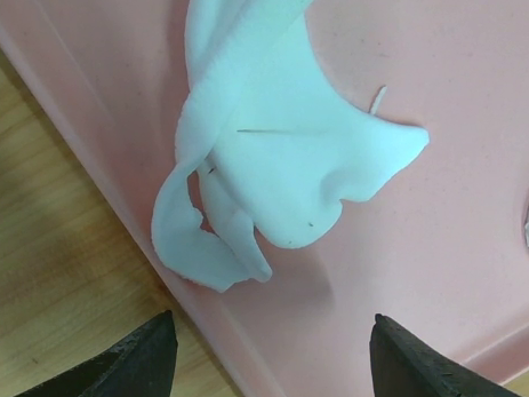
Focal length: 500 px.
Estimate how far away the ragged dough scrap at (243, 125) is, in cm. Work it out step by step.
Actual span ≈ 6.0 cm
Edges: (186, 52), (326, 231)
Apparent span = √((326 − 186)² + (231 − 52)²) = 227 px
Depth = focal length × actual span ÷ apparent span = 500 × 6.0 ÷ 227 = 13.2 cm
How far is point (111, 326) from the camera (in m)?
0.147
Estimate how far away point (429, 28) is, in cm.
13.2
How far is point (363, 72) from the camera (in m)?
0.132
